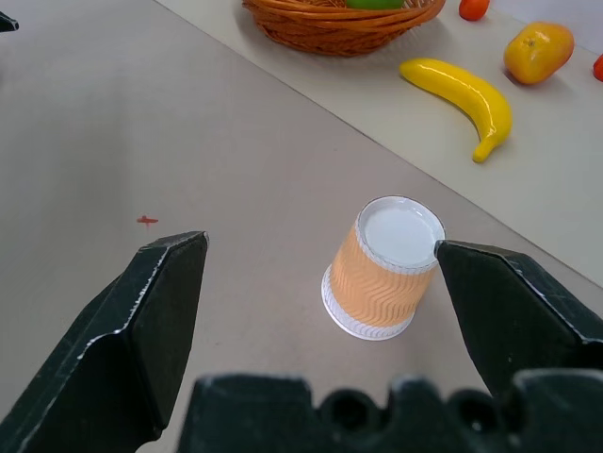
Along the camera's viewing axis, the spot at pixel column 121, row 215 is 0.297 m out.
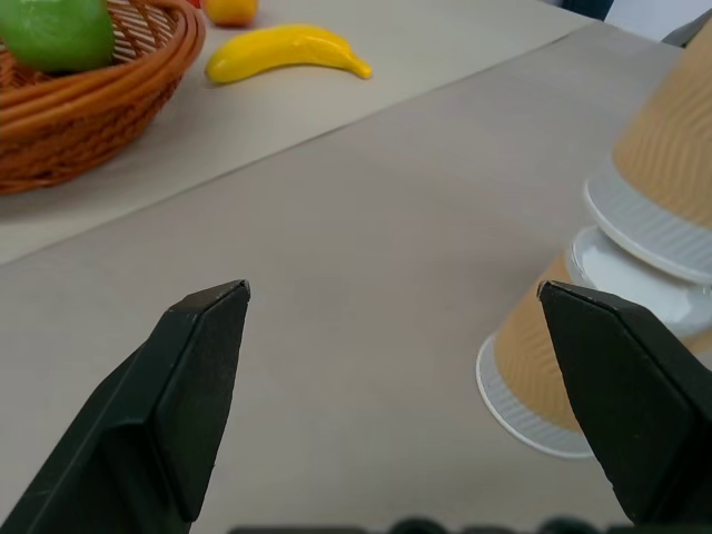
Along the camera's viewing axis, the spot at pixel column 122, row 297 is 0.227 m out.
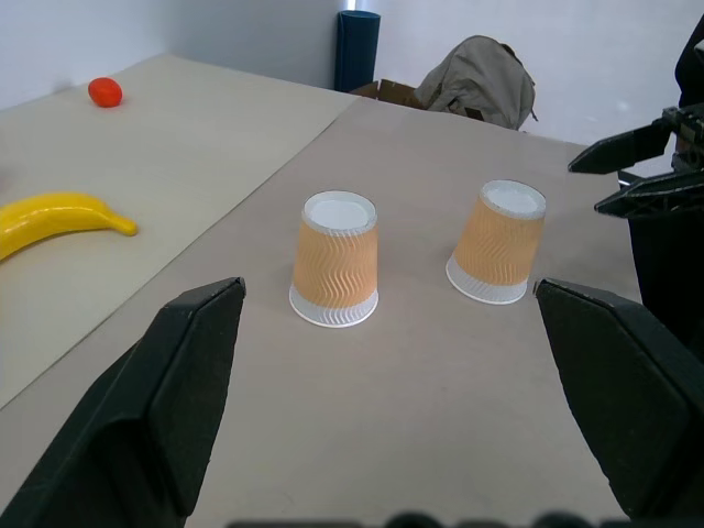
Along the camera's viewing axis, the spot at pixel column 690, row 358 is 0.064 m out.
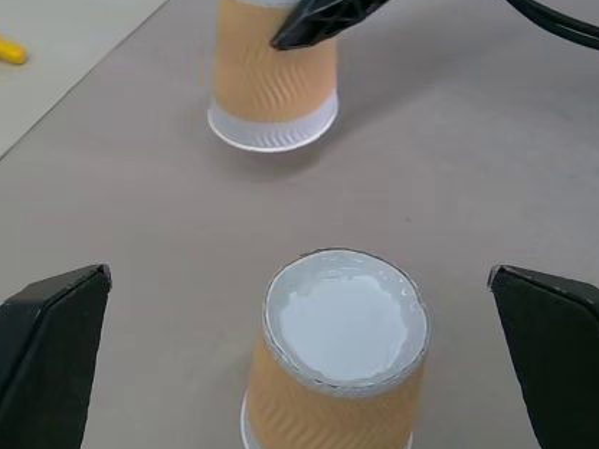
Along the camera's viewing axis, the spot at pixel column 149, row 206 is 0.312 m out.
